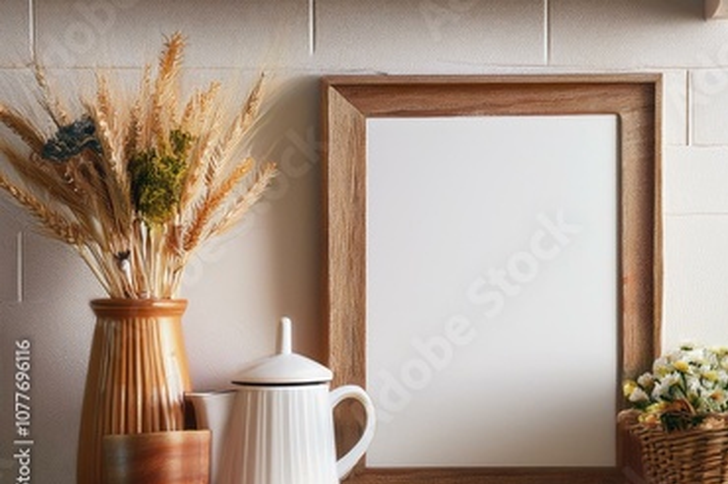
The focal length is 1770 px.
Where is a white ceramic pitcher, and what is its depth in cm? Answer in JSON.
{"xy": [278, 437], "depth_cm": 165.9}
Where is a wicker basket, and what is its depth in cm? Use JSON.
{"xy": [725, 463], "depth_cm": 160.1}
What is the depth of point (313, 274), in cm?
177.2
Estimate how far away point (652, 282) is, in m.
1.76
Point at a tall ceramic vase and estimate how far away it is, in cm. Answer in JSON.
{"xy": [130, 382], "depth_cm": 166.7}
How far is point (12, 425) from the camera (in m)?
1.77
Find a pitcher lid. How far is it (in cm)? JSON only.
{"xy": [284, 366], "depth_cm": 167.4}
